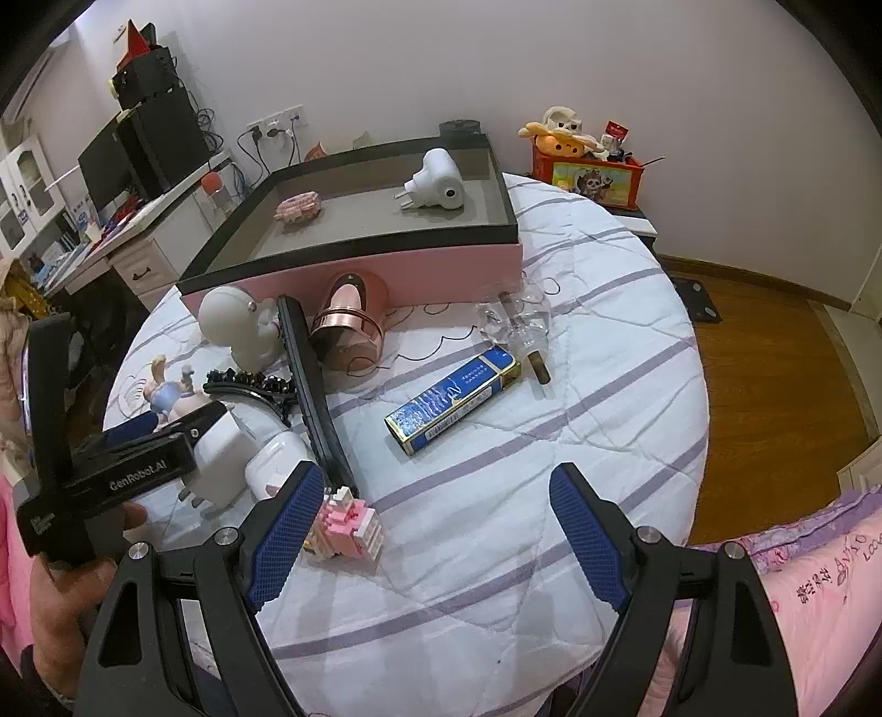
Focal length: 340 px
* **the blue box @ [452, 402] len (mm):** 81
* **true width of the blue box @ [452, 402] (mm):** 24
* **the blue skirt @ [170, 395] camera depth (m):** 0.188
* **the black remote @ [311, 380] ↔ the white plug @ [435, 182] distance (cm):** 22.7
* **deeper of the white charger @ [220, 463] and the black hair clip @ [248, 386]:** black hair clip
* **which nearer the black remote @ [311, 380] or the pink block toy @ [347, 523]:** pink block toy
